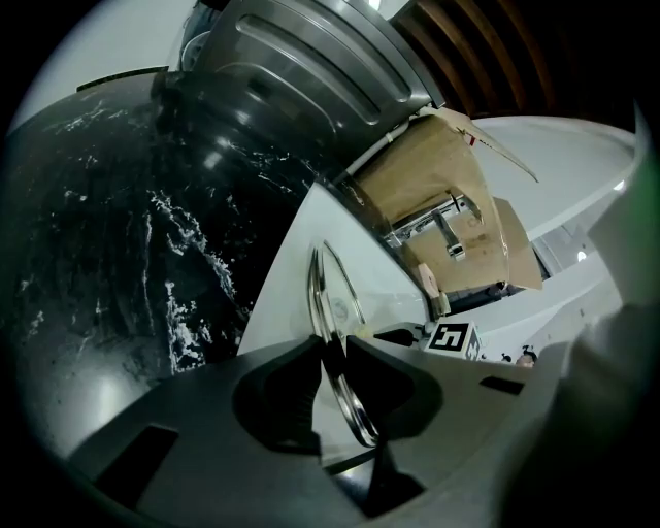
Q1. What's the range from the camera to the spot at pixel (235,303)? A rough figure will do. Use a full sentence.
A1. In camera coordinates, the spot at pixel (235,303) has a depth of 7 cm.

Q2. Of the spot at pixel (198,195) and the spot at pixel (373,243), which one is farther from the camera? Use a full sentence.
A2. For the spot at pixel (373,243) versus the spot at pixel (198,195), the deeper object is the spot at pixel (373,243).

Q3. Depth estimate for the spot at pixel (388,173), please. A rough figure will do. Use a full sentence.
A3. Relative to the camera, the spot at pixel (388,173) sits at a depth of 35 cm.

Q4. What's nearer the camera in this picture, the spot at pixel (441,208) or the spot at pixel (448,320)? Use a full sentence.
A4. Between the spot at pixel (441,208) and the spot at pixel (448,320), the one more in the foreground is the spot at pixel (448,320).

Q5. How far away does the spot at pixel (458,186) sit from the point where this was shot? A rough figure will do. Use a full sentence.
A5. The spot at pixel (458,186) sits 25 cm from the camera.

Q6. Based on this photo, what's the distance between the spot at pixel (198,195) and the spot at pixel (448,320)? A rough figure will do. Use a full sentence.
A6. A straight line from the spot at pixel (198,195) to the spot at pixel (448,320) would be 33 cm long.

